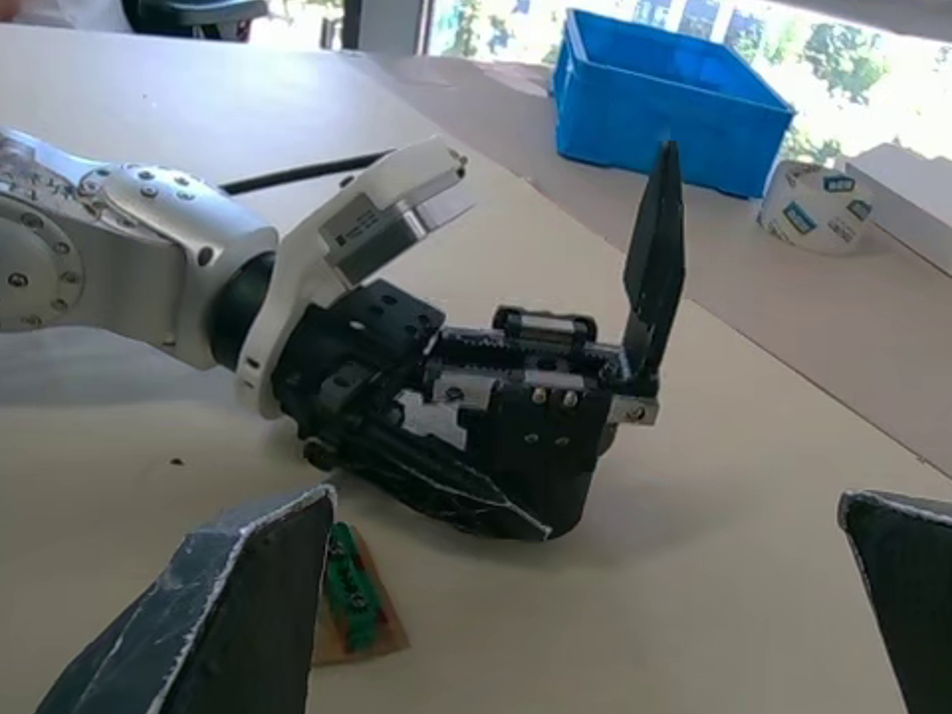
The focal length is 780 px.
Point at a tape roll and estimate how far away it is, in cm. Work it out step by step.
Location: (818, 207)
Endpoints: (766, 194), (867, 223)
Size in pixels = √((867 − 766)² + (223 − 194)²) = 105 px
Physical size ≈ 8.0 cm
Distance from the camera = focal length × physical size / size in pixels = 780 × 8.0 / 105 = 59.4 cm
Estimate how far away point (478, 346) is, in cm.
25.7
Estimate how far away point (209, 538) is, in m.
0.076
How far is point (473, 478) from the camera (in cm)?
25.8
